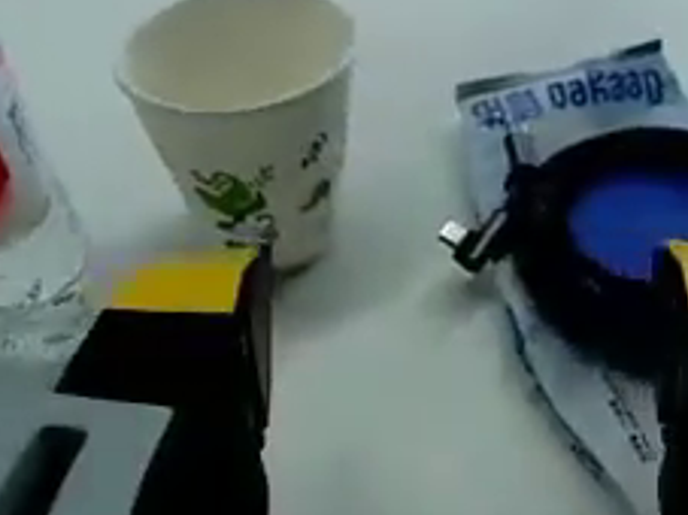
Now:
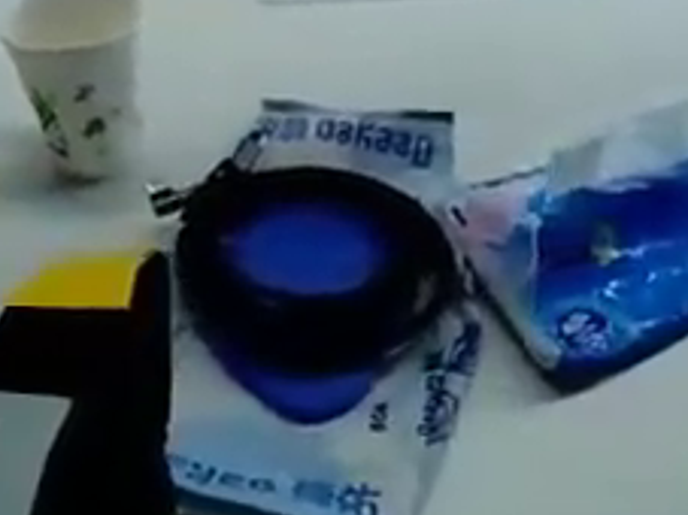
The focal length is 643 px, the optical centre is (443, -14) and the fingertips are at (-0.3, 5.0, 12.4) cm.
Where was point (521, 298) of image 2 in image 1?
out of view
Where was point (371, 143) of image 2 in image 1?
[608, 95]
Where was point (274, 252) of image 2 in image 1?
[617, 240]
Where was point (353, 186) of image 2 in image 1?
[652, 142]
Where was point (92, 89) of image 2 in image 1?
[324, 142]
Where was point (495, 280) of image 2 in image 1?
out of view
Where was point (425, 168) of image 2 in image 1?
[662, 103]
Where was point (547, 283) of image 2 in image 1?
out of view
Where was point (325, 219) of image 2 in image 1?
[645, 187]
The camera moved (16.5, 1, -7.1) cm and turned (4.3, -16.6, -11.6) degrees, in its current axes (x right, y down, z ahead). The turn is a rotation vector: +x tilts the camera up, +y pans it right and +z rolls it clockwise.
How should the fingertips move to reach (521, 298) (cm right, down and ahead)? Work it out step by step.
In image 1: out of view, so can't triangulate
Estimated depth ≈ 21.8 cm
Right of the camera ≈ 2.9 cm
Down from the camera ≈ 11.6 cm
Offset = (right, down, depth) − fingertips = (2.9, 11.6, 21.8) − (-0.3, 5.0, 12.4) = (3.2, 6.6, 9.4) cm
Is that point where the fingertips would close? no
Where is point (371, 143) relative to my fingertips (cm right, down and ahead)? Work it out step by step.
In image 1: (608, 95)
Lens distortion: small
Without the rotation = (608, 95) rotated by (-4.3, 16.6, 11.6) degrees = (797, 219)
Shift in x = 797 − 371 = 426 px
Pixels from centre = 797 − 443 = 354 px
Depth = (focal length × move right − pixels from centre × move ahead) / shift = (643 × 16.5 − 354 × (-7.1)) / 426 = (10609.5 − (-2513.4)) / 426 = 13122.9 / 426 = 30.8 cm
Right of the camera ≈ -3.6 cm
Down from the camera ≈ 7.7 cm
Offset = (right, down, depth) − fingertips = (-3.6, 7.7, 30.8) − (-0.3, 5.0, 12.4) = (-3.3, 2.7, 18.4) cm
Is that point where the fingertips would close? no
